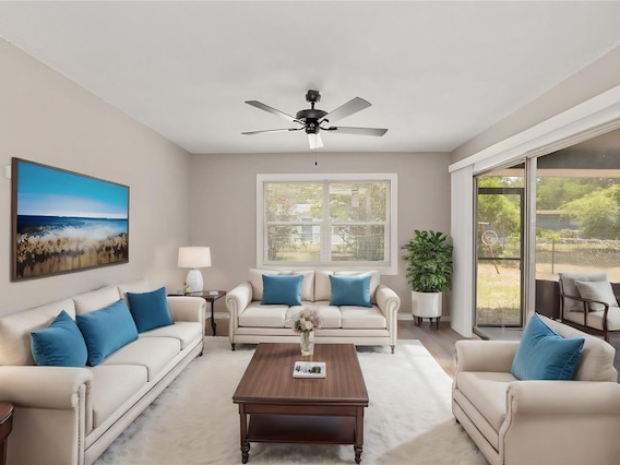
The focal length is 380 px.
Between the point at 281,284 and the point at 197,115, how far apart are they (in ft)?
7.43

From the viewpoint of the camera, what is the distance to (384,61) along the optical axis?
2.83m

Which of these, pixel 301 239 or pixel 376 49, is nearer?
pixel 376 49

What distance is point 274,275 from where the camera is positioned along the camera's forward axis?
512 centimetres

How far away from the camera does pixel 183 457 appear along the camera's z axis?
95.6 inches

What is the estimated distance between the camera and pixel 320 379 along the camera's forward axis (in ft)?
9.02

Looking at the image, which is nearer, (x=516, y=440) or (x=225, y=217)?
(x=516, y=440)

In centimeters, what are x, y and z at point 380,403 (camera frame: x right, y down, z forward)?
(58, 141, 317)

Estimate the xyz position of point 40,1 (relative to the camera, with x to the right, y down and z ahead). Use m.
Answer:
(-1.48, -1.27, 2.11)

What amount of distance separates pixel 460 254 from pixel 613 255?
8.64 feet

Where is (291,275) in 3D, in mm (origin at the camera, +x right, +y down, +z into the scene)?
(-241, 577, 5148)

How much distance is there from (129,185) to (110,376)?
231cm

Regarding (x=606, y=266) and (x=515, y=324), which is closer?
(x=606, y=266)

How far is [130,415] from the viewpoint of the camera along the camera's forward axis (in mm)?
2648

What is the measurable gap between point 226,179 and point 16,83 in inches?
142

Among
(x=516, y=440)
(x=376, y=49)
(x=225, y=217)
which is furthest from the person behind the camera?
(x=225, y=217)

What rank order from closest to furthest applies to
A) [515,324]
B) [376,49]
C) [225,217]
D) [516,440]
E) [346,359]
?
[516,440]
[376,49]
[346,359]
[515,324]
[225,217]

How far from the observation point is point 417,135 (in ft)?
16.4

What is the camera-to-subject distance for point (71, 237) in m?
3.26

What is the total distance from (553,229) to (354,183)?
10.4 ft

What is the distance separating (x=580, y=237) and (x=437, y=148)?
2.97 meters

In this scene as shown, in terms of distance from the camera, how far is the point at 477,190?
515 centimetres

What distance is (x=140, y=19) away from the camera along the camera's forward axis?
7.41 feet
